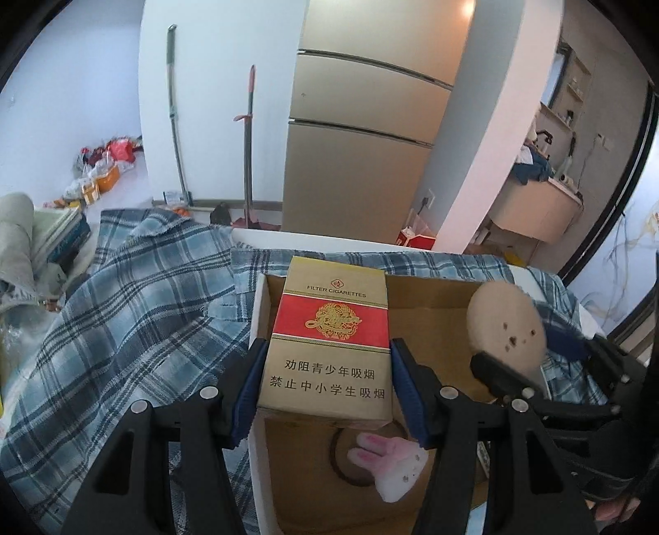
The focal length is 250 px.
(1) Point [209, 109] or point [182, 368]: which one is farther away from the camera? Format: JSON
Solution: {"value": "point [209, 109]"}
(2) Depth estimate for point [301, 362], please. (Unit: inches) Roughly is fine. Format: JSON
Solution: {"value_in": 4}
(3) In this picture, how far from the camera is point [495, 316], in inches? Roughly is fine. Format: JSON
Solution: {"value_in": 6}
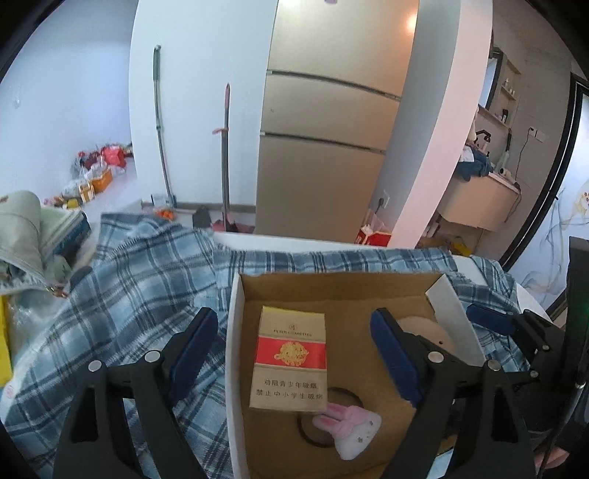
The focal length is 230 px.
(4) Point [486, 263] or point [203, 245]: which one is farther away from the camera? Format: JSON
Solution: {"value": "point [486, 263]"}
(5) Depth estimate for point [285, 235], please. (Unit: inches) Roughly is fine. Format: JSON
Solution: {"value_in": 44}
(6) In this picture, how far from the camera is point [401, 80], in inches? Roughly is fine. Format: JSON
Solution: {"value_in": 24}
